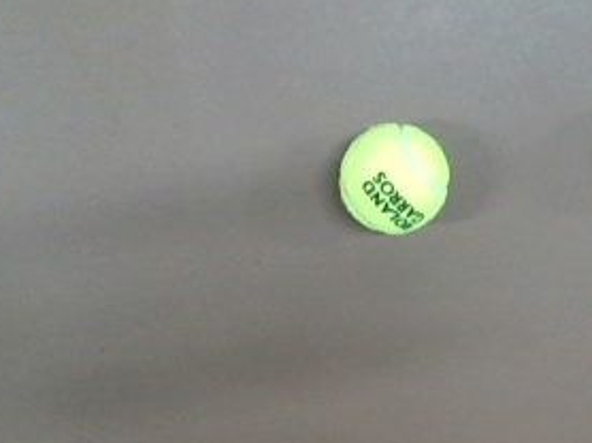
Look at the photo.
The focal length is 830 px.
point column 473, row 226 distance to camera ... 55.5 cm
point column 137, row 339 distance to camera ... 59.6 cm
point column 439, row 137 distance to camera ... 54.6 cm
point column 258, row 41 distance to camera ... 54.9 cm
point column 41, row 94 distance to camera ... 57.1 cm
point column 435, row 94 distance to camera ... 54.1 cm
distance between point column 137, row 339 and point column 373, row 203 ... 20.8 cm
